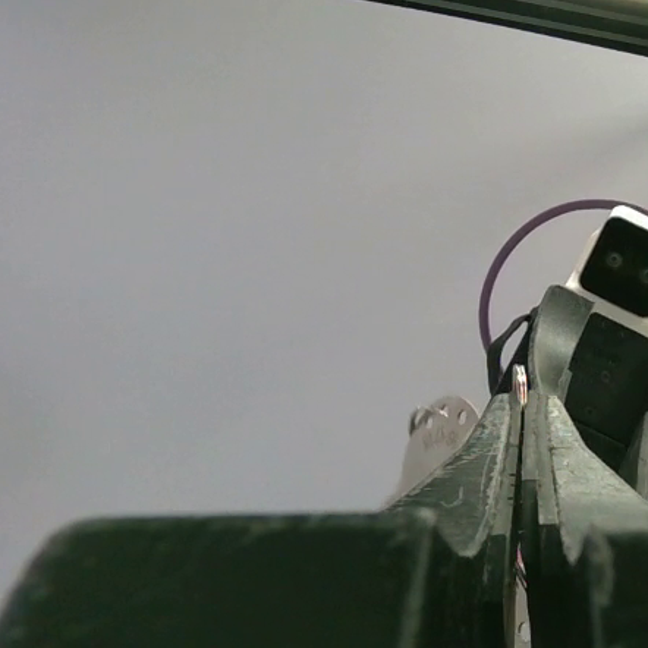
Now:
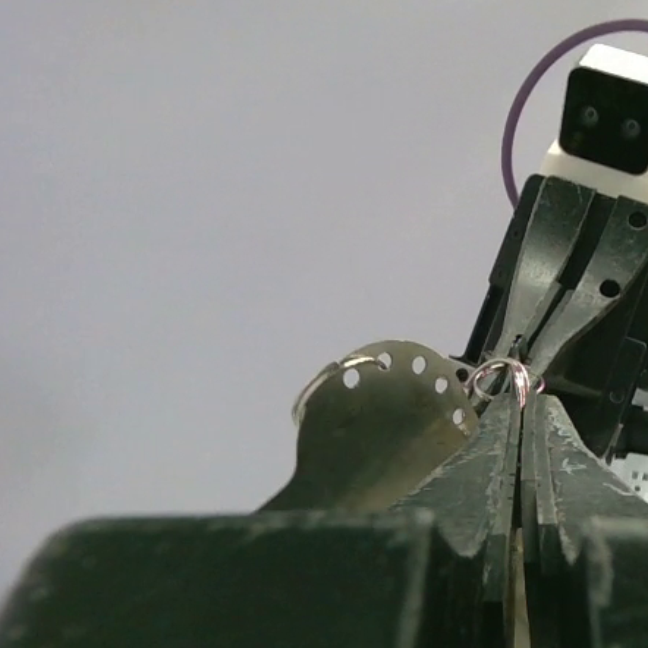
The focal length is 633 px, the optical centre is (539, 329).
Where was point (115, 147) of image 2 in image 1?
[72, 272]
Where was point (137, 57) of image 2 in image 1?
[112, 191]
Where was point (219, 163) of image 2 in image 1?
[178, 295]
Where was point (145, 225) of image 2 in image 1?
[89, 351]
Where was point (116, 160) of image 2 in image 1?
[71, 285]
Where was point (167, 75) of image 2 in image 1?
[140, 209]
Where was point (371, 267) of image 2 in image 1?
[321, 408]
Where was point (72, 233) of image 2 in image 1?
[6, 355]
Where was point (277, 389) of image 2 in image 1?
hidden
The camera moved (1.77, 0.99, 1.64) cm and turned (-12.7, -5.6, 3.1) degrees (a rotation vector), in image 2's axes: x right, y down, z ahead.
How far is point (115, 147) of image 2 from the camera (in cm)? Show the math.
In image 1: (72, 272)
Lens distortion: too large to triangulate
Estimated depth ≈ 70.4 cm
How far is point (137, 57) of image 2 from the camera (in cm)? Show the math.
In image 1: (112, 191)
Lens distortion: too large to triangulate
Estimated depth ≈ 69.2 cm
